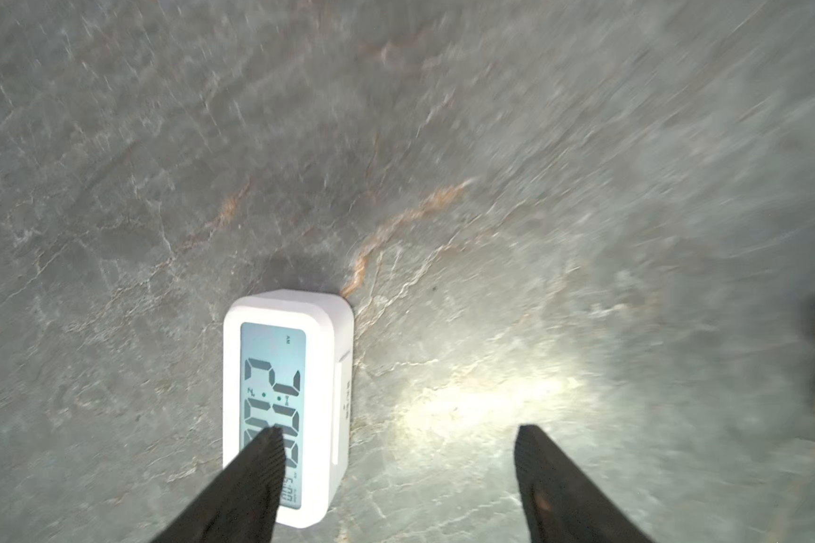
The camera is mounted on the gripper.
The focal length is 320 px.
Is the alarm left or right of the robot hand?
left

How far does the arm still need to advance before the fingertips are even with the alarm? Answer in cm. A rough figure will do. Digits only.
7

